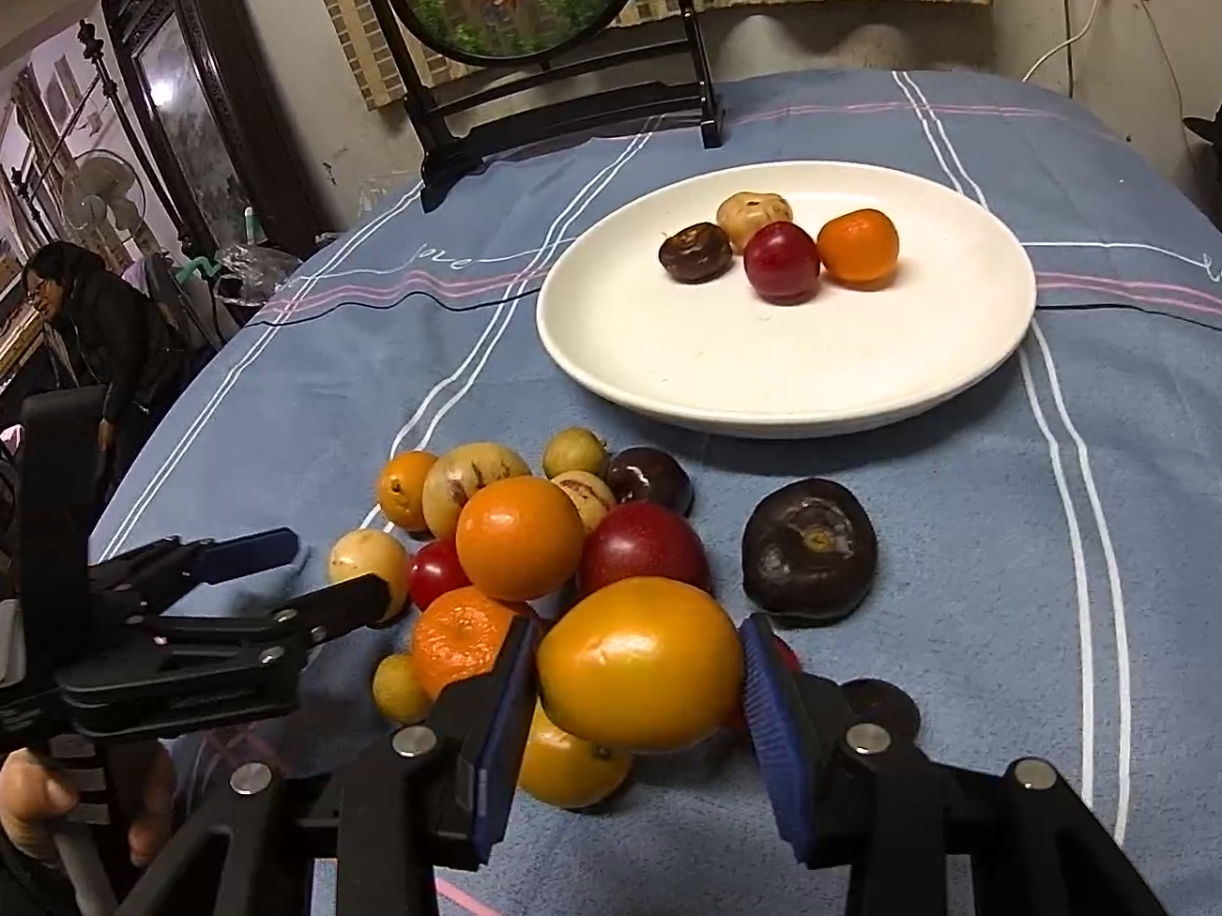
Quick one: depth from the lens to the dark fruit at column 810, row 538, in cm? It's about 17.5 cm away.
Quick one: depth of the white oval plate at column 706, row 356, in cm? It's about 27.0 cm away.
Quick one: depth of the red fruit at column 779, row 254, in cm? It's about 26.3 cm away.
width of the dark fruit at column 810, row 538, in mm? Somewhere near 43 mm.
